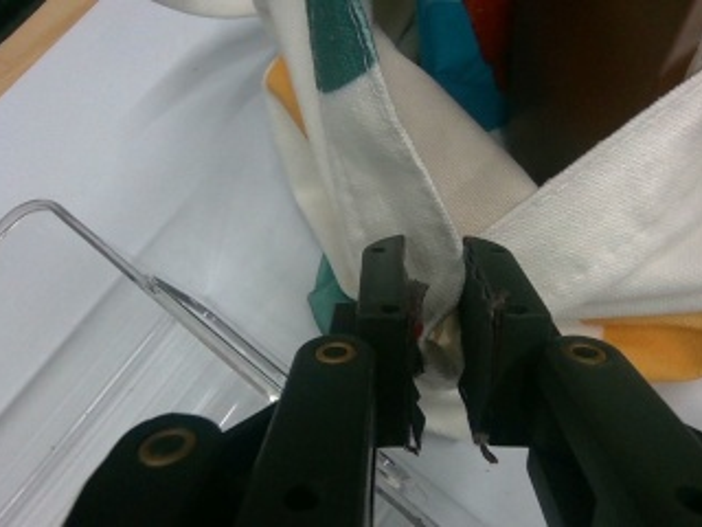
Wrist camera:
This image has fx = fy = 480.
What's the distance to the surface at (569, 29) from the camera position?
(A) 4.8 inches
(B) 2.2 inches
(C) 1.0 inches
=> A
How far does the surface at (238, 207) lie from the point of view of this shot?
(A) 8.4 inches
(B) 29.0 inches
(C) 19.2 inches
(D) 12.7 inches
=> A
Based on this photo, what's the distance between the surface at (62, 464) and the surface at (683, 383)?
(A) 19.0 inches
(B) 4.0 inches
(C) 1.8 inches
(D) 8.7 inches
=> D
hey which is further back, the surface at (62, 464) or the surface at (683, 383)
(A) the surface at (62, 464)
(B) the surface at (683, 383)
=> A
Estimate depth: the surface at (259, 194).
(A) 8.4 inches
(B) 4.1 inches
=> A
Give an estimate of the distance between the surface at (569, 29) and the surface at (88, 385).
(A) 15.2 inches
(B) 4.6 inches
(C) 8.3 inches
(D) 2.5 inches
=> C
